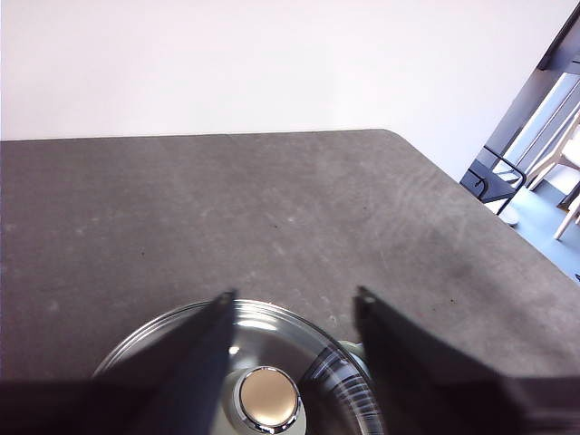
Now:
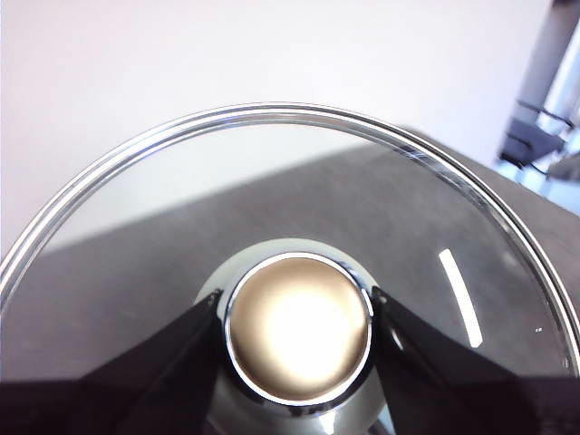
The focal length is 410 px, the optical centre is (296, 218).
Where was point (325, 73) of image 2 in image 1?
[333, 34]
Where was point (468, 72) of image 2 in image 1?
[454, 83]
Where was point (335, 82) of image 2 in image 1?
[339, 48]
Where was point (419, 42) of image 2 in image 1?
[423, 36]
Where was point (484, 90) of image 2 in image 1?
[461, 106]
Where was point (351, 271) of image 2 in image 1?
moved
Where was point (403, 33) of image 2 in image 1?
[413, 21]
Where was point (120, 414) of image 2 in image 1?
on the gripper
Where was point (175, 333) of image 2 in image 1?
on the gripper
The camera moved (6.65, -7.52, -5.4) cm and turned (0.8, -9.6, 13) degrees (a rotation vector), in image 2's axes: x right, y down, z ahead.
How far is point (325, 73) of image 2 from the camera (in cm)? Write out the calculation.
Same point in image 1: (333, 34)
Lens distortion: small
Corrected for the turn = (333, 34) rotated by (-0.8, 9.6, -13) degrees = (360, 26)
Shift in y = 26 - 73 = -47 px
Pixels from centre = 26 - 218 = -192 px
Depth = (focal length · move down - pixels from centre · move ahead) / shift = (410 · (-7.52) - (-192) · (-5.4)) / (-47) = (-3083.2 - 1036.8) / (-47) = -4120 / (-47) = 87.7 cm
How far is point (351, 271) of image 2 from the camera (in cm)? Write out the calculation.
Same point in image 1: it moved, so can't triangulate
Depth ≈ 12.1 cm
